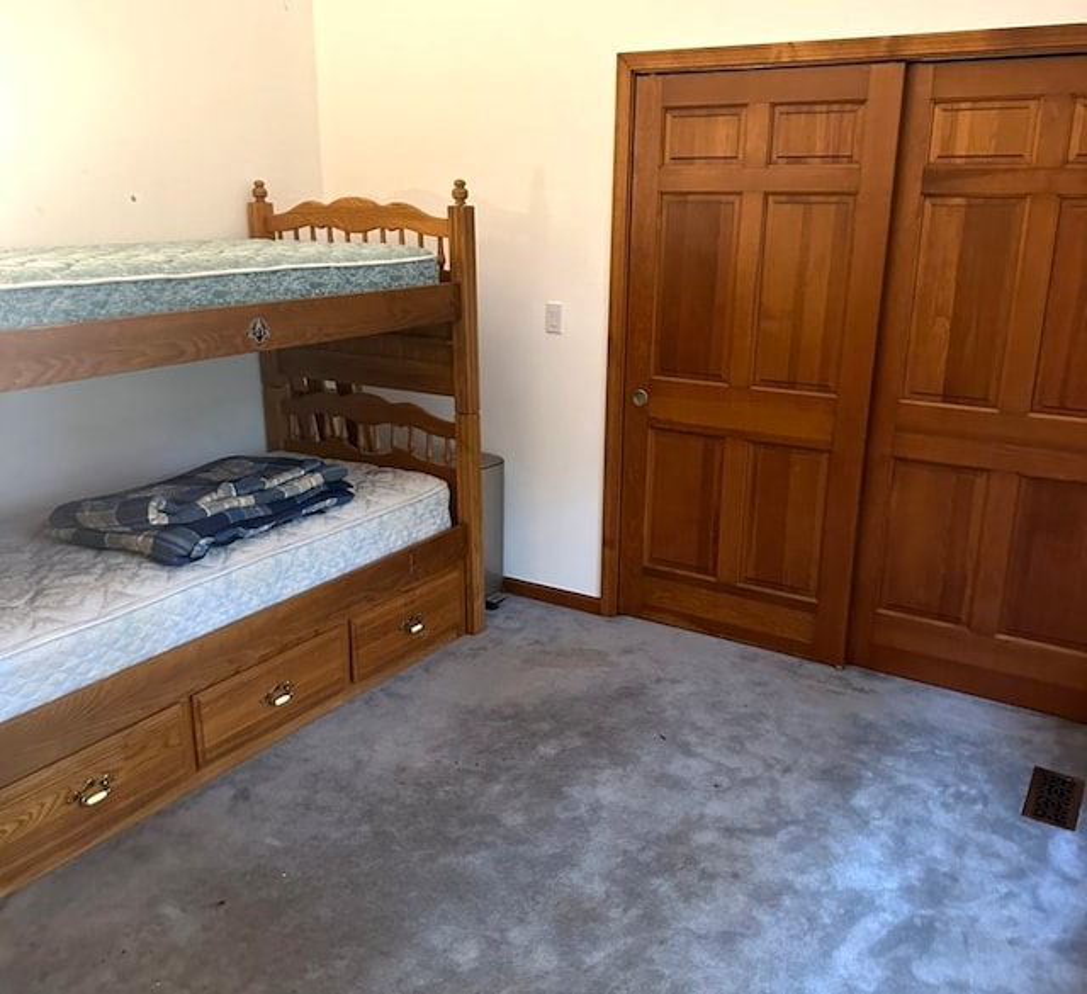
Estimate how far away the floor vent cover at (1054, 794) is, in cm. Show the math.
Edge pixels: (1026, 791), (1081, 806)
True size ≈ 14.5 cm
Size in pixels = √((1081 − 1026)² + (806 − 791)²) = 57 px
Focal length ≈ 1000 px
Depth = focal length × true size ÷ size in pixels = 1000 × 14.5 ÷ 57 = 254.4 cm
